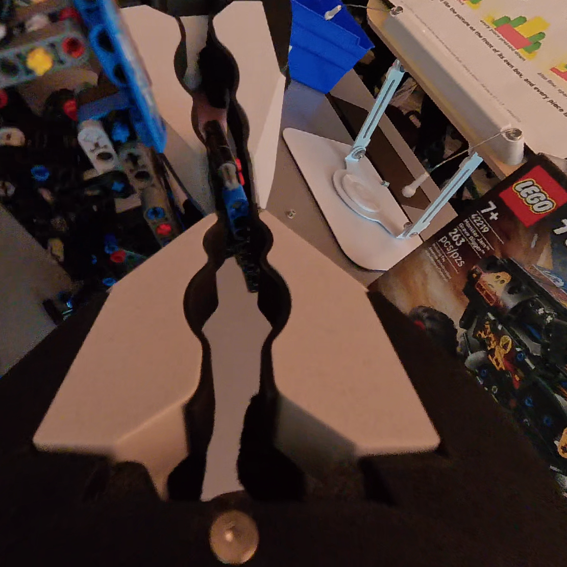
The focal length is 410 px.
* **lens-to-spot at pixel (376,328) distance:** 3.5 inches.
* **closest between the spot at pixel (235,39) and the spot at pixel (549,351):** The spot at pixel (235,39).
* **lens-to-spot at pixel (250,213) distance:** 5.3 inches.
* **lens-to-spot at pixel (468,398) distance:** 3.0 inches.
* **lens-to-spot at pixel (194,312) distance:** 3.6 inches.
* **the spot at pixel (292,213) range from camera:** 16.5 inches.
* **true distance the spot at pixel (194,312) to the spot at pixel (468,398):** 2.2 inches.
